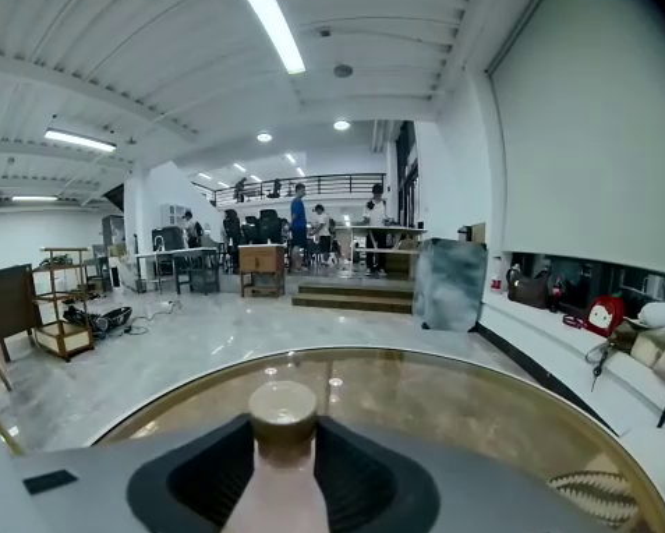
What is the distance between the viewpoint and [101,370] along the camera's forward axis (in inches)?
26.38

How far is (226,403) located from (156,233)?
4.582 metres

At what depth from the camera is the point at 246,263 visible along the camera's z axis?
278.2cm

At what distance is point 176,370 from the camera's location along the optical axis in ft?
2.807

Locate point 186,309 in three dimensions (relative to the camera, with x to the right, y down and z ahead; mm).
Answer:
(-1724, 454, 2076)

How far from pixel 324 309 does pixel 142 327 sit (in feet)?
6.207

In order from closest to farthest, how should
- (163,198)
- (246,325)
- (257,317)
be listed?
1. (246,325)
2. (257,317)
3. (163,198)

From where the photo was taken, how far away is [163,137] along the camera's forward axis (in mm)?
2610

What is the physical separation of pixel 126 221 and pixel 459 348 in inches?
237.95

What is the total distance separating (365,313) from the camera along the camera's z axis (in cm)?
223.8

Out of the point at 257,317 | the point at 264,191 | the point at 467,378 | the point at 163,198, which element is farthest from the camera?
the point at 264,191

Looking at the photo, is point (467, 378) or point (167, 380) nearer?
point (467, 378)

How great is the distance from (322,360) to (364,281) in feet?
8.804

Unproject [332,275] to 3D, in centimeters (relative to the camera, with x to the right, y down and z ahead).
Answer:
(0.3, 13.8, 328.5)

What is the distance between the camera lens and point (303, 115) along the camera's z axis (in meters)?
2.861

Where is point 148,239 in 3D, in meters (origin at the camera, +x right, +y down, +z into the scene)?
(-3.641, -0.731, 3.324)

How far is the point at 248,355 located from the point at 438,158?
3415mm

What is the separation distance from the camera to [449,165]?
100.63 inches

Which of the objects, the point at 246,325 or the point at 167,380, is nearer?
the point at 167,380

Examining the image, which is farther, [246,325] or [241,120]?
[241,120]

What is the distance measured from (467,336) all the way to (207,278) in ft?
11.876

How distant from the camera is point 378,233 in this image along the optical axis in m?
3.410

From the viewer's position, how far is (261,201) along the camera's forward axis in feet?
18.801
